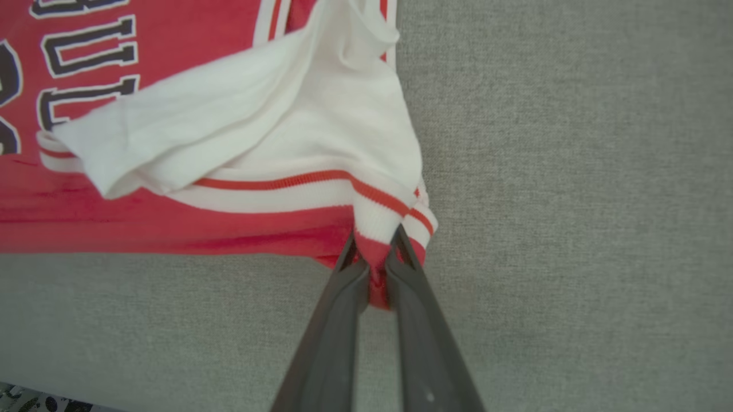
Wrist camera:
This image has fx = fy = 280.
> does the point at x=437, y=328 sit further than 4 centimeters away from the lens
yep
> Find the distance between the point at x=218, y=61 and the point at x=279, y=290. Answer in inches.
around 4.0 inches
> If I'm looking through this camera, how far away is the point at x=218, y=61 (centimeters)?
around 10.7 centimeters
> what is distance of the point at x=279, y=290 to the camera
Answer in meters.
around 0.135 meters
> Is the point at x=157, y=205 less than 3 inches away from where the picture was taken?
nope
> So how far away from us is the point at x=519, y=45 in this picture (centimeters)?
around 12.4 centimeters
